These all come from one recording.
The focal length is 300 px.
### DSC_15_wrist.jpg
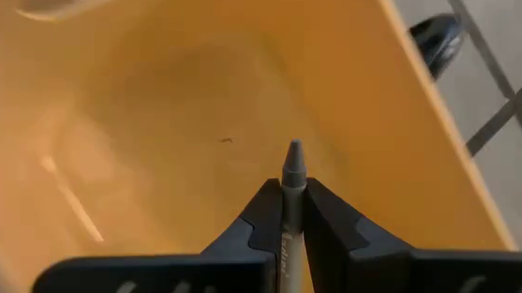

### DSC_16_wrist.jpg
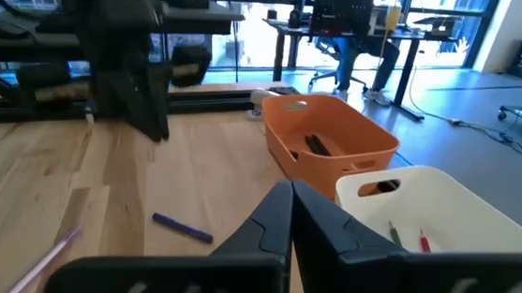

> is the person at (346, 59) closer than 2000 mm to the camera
no
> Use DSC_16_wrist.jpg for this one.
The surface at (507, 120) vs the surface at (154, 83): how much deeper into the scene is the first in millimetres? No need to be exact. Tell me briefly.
2697 mm farther.
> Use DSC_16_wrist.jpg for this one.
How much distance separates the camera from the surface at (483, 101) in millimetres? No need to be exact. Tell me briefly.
Roughly 3445 mm from the viewpoint.
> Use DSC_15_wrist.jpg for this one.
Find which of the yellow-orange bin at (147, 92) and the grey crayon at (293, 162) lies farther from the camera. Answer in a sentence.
The more distant is the yellow-orange bin.
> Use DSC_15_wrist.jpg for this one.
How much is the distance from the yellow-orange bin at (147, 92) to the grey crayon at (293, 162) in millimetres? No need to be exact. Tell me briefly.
92 mm
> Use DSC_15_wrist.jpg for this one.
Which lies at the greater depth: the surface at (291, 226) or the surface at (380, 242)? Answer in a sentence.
It's the surface at (291, 226).
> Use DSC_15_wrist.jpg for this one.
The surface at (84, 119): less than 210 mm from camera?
yes
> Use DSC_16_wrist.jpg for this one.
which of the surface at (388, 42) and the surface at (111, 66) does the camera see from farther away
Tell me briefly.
The surface at (388, 42).
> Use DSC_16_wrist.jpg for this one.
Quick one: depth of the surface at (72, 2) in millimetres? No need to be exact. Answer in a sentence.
It's about 273 mm away.
